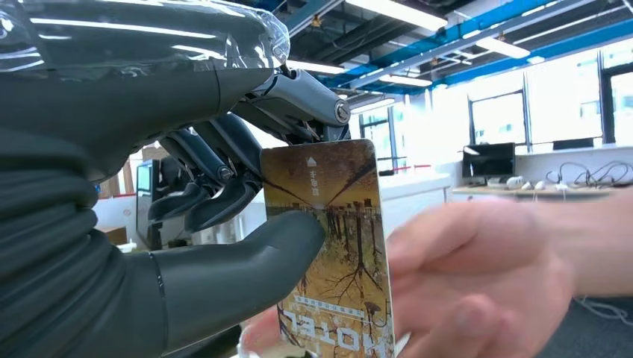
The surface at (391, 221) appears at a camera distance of 15.1 in.
